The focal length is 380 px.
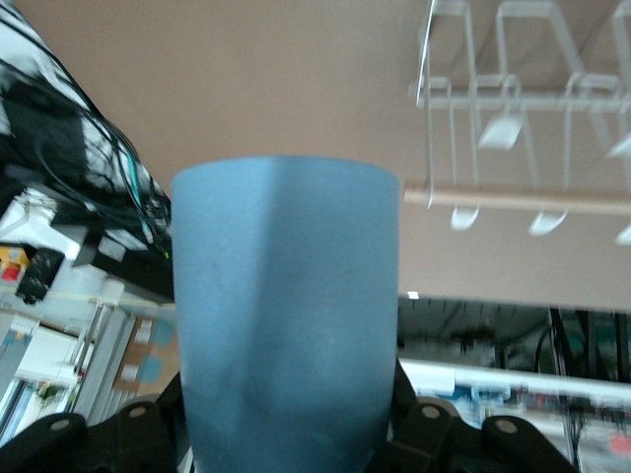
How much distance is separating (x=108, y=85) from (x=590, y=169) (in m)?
0.602

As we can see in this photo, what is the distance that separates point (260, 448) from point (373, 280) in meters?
0.054

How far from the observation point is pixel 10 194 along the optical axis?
2.126 ft

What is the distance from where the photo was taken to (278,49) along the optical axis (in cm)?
38.3

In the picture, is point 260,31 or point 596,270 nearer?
point 260,31

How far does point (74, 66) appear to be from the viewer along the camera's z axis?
1.443ft

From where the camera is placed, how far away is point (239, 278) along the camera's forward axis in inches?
3.82

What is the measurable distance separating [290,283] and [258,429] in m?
0.040

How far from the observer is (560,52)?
34.4 centimetres

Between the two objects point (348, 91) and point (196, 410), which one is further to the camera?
point (348, 91)

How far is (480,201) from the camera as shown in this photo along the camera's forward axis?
266mm

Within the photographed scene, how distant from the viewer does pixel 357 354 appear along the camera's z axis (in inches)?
4.14

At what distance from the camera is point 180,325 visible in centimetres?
11.3

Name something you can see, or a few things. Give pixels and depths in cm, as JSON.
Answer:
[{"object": "cup holder", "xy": [513, 100], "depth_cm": 39.4}]

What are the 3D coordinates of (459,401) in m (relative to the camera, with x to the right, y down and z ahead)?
(0.774, 0.881, 2.080)

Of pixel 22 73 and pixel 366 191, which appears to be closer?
pixel 366 191

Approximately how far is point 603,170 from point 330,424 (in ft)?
1.734

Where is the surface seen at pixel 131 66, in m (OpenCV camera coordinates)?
(-0.212, -0.197, 0.429)
